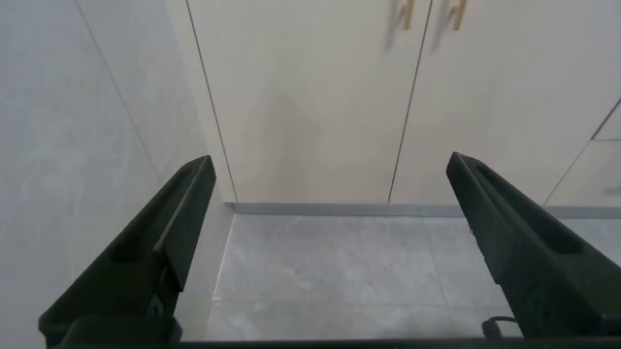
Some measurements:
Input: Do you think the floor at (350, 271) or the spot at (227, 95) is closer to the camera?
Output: spot at (227, 95)
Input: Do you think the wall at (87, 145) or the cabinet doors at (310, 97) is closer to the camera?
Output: wall
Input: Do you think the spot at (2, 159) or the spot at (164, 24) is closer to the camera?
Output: spot at (2, 159)
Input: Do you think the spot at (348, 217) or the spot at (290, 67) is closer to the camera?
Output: spot at (290, 67)
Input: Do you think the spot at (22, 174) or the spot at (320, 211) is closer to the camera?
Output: spot at (22, 174)
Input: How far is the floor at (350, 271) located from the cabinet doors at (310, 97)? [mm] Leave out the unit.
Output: 457
